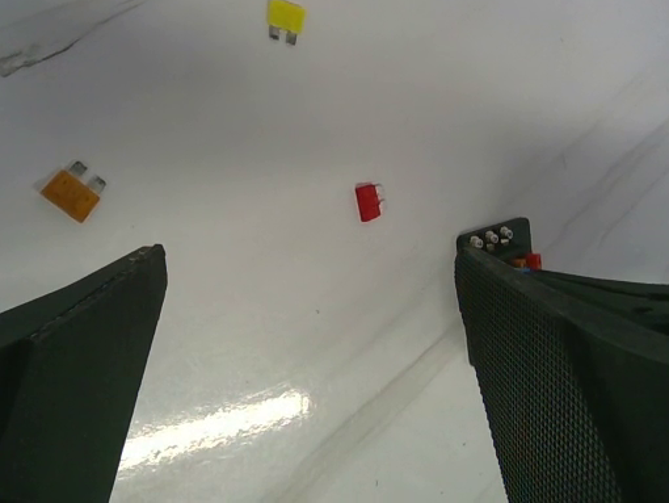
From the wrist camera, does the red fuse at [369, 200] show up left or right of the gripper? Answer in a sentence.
The answer is right.
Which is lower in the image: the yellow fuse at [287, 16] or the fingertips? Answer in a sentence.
The fingertips are lower in the image.
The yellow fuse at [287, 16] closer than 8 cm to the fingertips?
no
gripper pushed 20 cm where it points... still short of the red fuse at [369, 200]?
no
